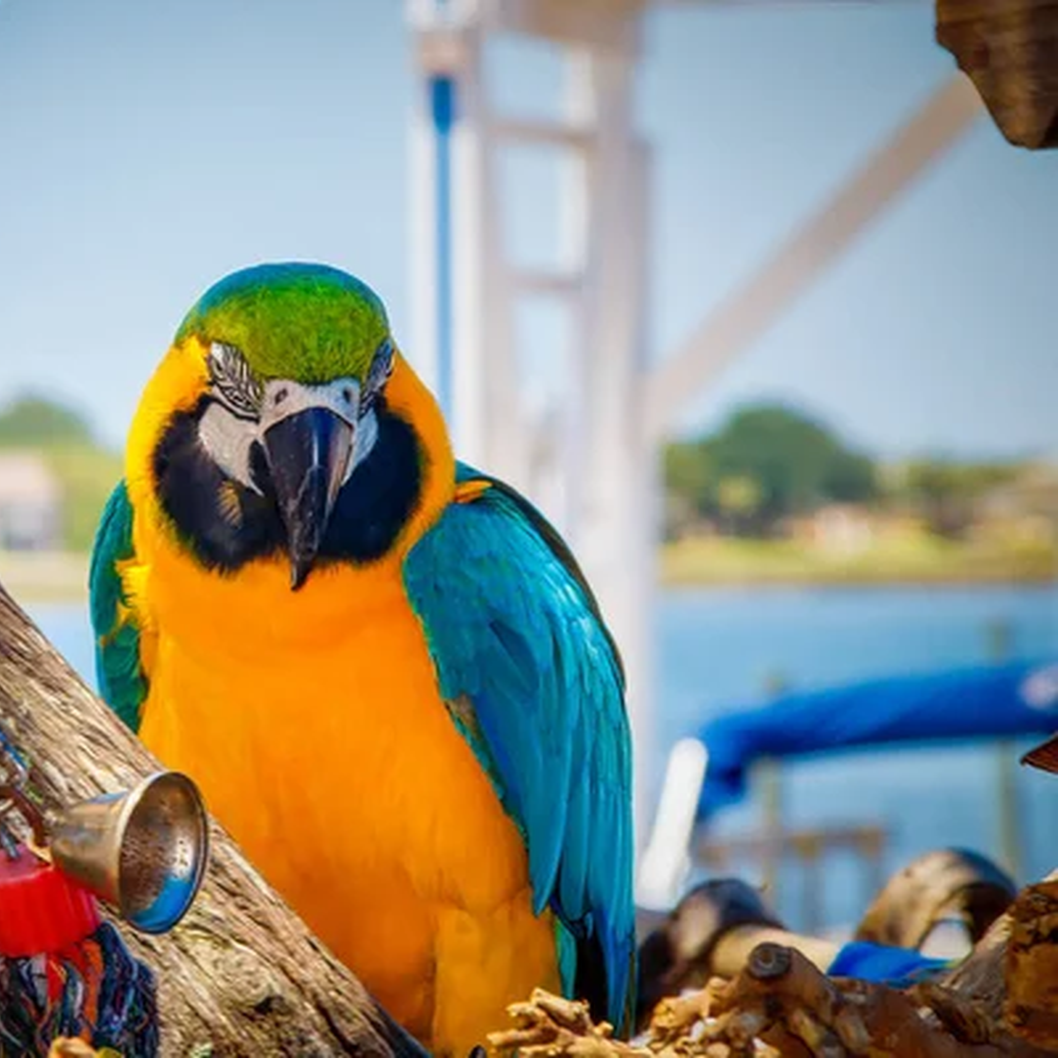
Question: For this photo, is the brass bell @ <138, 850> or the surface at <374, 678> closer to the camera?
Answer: brass bell @ <138, 850>

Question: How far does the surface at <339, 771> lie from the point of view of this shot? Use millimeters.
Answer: 1091

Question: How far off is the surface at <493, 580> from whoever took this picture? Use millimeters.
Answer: 1092

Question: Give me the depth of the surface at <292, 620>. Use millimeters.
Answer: 1067

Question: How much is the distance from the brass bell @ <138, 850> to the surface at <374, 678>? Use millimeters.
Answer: 366

